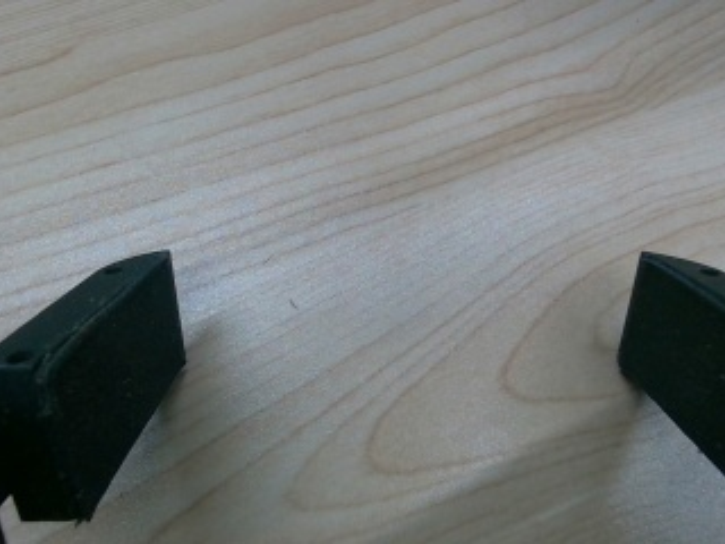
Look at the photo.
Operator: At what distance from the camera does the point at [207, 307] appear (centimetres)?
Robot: 10.2
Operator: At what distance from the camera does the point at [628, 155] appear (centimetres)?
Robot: 11.9
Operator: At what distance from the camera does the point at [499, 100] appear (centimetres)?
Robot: 12.6
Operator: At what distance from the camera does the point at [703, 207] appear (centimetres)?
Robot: 11.3
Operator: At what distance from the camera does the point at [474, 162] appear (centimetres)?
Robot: 11.8
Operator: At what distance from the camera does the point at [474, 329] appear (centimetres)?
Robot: 10.1
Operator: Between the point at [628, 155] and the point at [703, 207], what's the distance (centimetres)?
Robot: 2.1
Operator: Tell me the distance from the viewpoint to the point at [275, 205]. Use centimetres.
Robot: 11.3
